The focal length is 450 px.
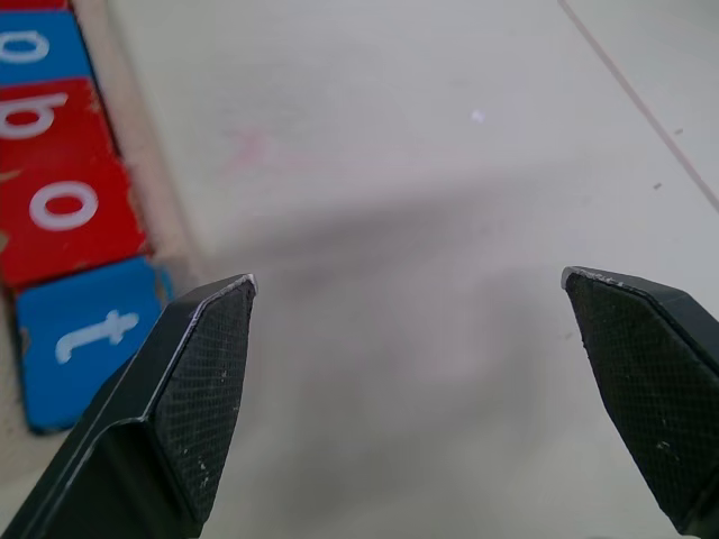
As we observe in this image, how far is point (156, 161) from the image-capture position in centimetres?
12.4

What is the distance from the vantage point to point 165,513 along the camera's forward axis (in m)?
0.063

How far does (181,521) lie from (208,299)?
35 mm

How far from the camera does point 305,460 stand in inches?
3.68

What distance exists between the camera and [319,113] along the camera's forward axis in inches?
5.86

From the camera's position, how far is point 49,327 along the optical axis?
0.094 meters

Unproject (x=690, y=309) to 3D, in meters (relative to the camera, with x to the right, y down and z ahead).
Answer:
(0.053, 0.007, 0.070)

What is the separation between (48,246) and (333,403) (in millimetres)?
75

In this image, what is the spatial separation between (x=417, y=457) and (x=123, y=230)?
0.089 metres

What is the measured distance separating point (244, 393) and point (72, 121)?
0.088 m

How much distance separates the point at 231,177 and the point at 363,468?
86mm

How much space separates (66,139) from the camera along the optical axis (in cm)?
11.5

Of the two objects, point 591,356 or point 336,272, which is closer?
point 591,356

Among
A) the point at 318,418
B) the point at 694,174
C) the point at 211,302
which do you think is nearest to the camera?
the point at 211,302

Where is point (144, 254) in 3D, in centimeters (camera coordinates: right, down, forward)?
(-5.2, -0.3, 10.7)

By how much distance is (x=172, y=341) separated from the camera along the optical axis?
6.6cm

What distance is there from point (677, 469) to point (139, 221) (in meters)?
0.120

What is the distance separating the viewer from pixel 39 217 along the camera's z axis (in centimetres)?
10.3

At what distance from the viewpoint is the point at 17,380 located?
0.297 feet

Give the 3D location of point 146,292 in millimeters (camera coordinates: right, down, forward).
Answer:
(-49, 6, 103)

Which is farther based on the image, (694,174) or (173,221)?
(694,174)

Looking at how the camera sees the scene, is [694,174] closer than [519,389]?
No

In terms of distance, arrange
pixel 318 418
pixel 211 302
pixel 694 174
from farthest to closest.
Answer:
pixel 694 174 > pixel 318 418 > pixel 211 302
